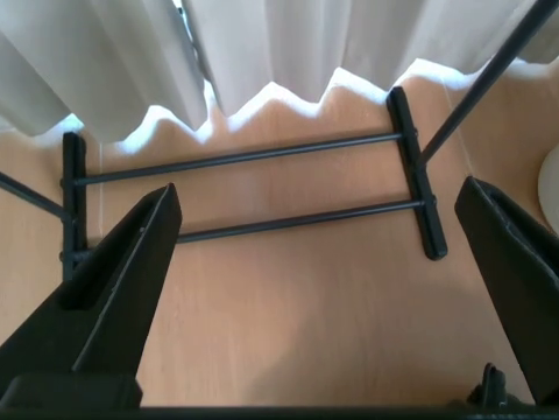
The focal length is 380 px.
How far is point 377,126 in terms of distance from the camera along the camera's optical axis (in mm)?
892

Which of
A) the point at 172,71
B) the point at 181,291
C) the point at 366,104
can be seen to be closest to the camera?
the point at 172,71

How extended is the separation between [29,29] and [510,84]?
0.999 metres

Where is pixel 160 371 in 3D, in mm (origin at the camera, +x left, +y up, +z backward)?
(230, -312, -740)

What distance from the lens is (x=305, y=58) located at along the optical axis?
2.430ft

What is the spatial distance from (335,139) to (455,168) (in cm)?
28.1

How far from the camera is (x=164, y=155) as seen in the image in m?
0.880

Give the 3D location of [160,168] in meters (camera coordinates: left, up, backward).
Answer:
(0.262, 0.091, -0.850)

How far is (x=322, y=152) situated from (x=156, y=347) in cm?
53.9

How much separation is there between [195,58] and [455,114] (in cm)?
46.9

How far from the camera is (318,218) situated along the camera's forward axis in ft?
2.658

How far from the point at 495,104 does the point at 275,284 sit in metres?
0.679

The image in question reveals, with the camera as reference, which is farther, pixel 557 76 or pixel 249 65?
pixel 557 76

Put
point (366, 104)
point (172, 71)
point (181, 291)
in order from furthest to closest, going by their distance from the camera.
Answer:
point (366, 104) → point (181, 291) → point (172, 71)

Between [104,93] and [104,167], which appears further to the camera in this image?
[104,167]

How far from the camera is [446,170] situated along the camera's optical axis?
849 millimetres

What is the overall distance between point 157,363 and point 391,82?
779 millimetres

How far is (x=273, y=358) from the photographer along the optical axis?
2.432ft

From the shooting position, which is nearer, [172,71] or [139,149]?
[172,71]

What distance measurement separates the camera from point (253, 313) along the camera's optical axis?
769 millimetres

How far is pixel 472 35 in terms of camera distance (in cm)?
78.8

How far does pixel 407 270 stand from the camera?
787mm

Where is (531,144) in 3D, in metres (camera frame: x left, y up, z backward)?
(-0.590, 0.154, -0.864)
